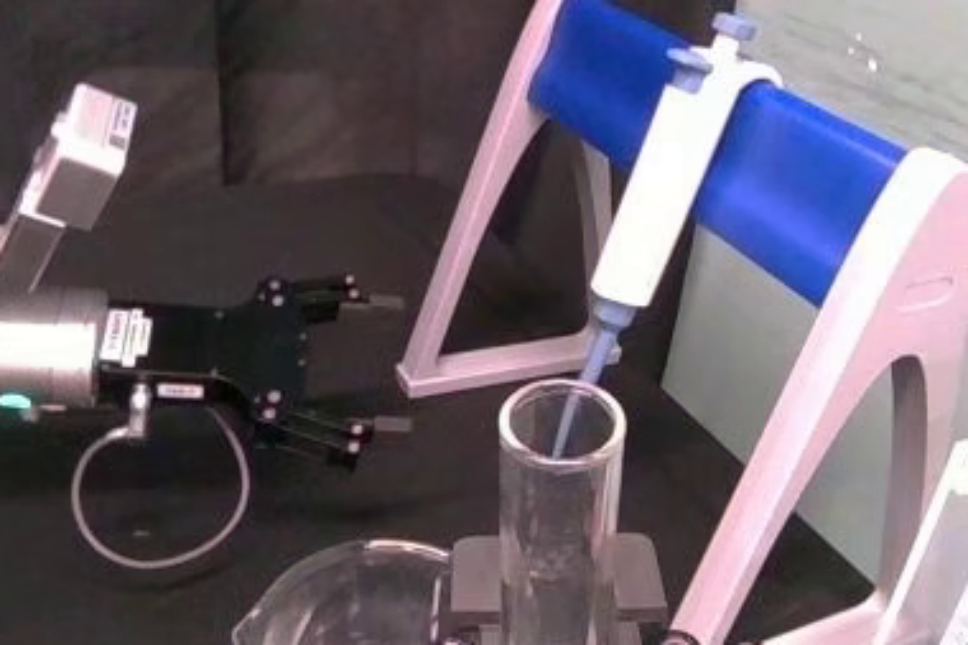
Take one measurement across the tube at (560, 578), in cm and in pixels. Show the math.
True span ~ 1.5 cm
Edge pixels: (500, 578), (610, 578)
Span in the image = 610 - 500 = 110 px
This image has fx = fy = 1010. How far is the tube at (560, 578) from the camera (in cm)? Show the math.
Distance = focal length * true span / span in the image = 1010 * 1.5 / 110 = 13.8 cm
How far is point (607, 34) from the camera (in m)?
0.532
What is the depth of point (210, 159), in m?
0.905
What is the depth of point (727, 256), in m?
1.049
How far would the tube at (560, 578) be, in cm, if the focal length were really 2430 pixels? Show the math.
Distance = focal length * true span / span in the image = 2430 * 1.5 / 110 = 33.1 cm
